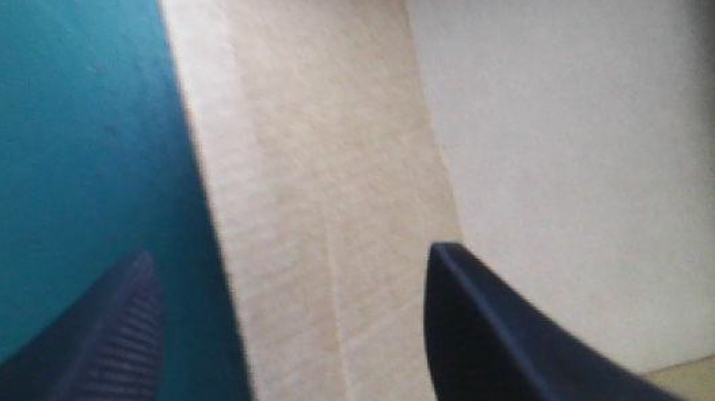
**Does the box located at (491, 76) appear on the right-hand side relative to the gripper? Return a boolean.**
True

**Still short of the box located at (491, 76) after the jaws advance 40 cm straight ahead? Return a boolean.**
False

